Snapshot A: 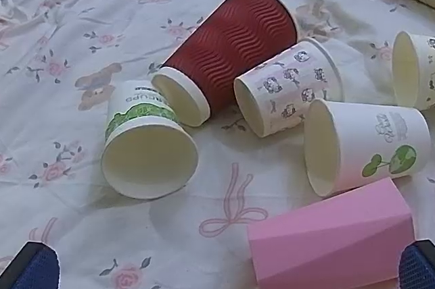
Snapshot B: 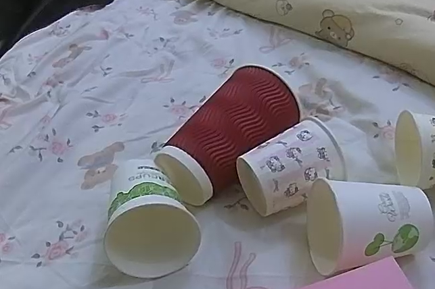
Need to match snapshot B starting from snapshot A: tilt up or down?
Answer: up
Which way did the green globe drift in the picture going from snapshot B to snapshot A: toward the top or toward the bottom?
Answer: toward the top
